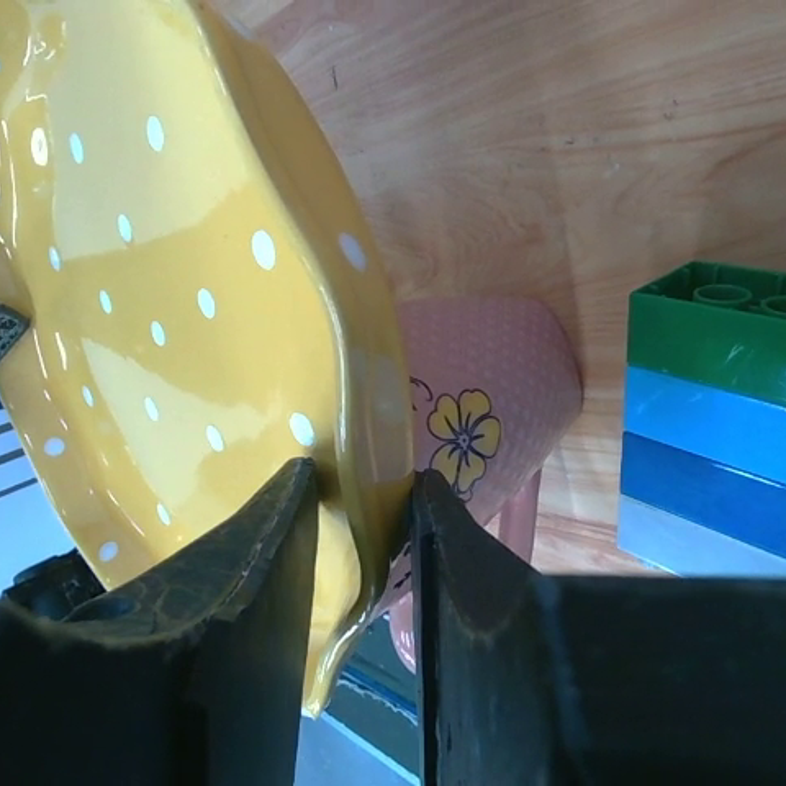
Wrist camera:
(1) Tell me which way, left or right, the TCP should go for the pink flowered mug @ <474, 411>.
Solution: right
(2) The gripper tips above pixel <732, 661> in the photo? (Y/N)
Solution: Y
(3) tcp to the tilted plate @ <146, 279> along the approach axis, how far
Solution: 5 cm
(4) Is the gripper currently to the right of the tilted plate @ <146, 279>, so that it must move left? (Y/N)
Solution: Y
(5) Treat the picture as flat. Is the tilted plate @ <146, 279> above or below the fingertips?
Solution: above
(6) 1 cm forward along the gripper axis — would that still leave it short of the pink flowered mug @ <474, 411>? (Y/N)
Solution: Y
